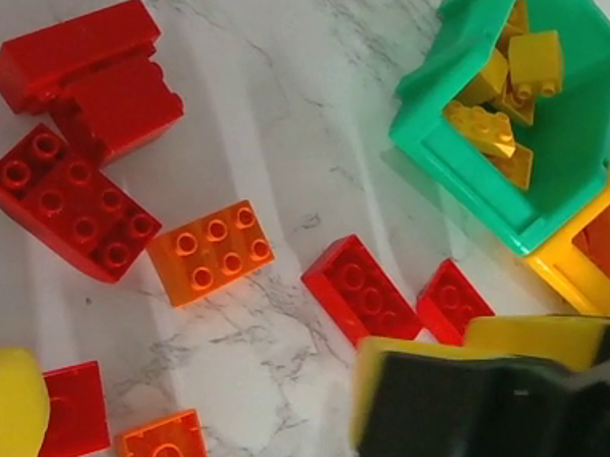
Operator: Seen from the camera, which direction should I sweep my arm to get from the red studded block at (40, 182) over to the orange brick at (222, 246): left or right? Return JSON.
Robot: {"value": "right"}
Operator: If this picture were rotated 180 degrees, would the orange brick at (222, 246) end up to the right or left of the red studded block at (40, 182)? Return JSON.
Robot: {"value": "left"}
